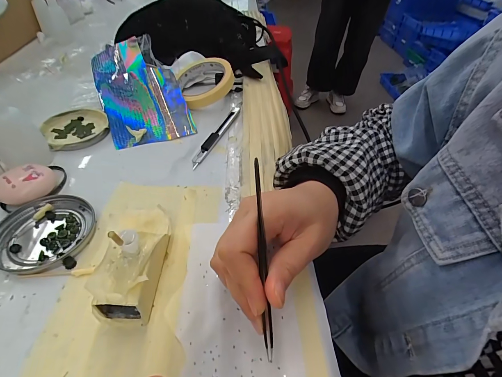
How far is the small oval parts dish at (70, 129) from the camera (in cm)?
35.5
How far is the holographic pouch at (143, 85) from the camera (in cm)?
38.1
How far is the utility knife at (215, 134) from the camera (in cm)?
36.9
